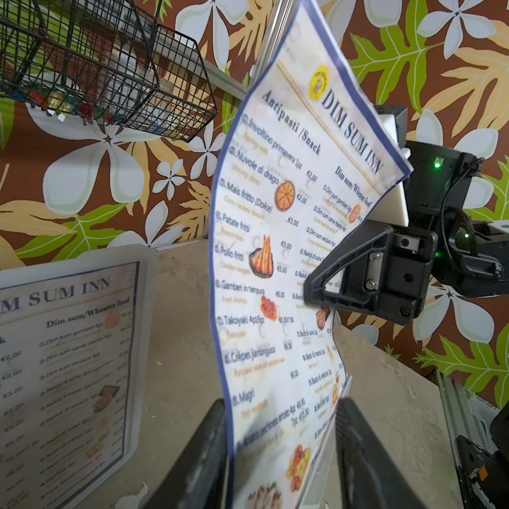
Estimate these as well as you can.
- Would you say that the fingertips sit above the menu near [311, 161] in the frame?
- no
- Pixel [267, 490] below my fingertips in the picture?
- yes
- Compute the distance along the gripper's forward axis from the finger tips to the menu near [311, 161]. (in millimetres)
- around 80 mm
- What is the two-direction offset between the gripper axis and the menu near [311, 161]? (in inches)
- right by 0.5 in, up by 2.4 in
